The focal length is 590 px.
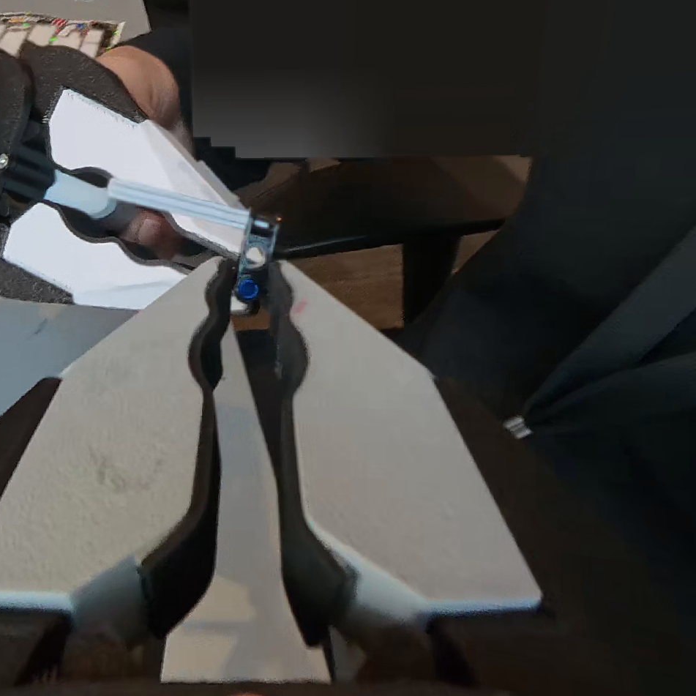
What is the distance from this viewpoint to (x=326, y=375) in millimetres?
97

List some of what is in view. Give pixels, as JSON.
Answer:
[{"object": "small lego assembly", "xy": [253, 266]}]

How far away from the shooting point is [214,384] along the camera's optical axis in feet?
0.370

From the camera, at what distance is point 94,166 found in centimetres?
18.3

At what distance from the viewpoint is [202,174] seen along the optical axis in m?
0.176

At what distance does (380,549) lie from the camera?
7.2 centimetres

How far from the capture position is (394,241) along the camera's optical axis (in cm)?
45.4

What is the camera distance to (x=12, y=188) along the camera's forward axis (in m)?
0.200

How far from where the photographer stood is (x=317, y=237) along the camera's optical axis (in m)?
0.431

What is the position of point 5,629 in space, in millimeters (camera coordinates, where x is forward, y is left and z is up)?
(58, 36, -29)

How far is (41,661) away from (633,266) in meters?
0.247

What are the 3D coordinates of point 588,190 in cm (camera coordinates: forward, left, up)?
(25.9, -9.4, 6.7)

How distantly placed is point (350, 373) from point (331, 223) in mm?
359
